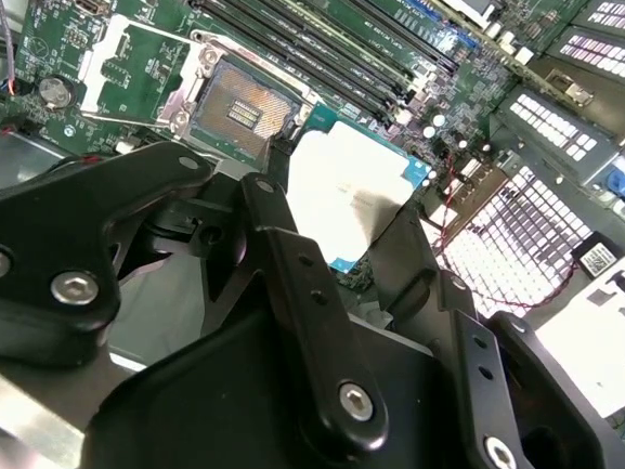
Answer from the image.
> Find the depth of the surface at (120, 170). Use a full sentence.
The depth of the surface at (120, 170) is 9.2 centimetres.
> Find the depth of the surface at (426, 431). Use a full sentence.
The depth of the surface at (426, 431) is 7.5 centimetres.
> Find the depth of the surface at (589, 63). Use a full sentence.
The depth of the surface at (589, 63) is 22.8 centimetres.
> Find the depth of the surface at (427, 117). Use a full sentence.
The depth of the surface at (427, 117) is 28.7 centimetres.
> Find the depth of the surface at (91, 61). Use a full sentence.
The depth of the surface at (91, 61) is 21.6 centimetres.
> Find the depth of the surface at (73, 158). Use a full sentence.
The depth of the surface at (73, 158) is 29.0 centimetres.
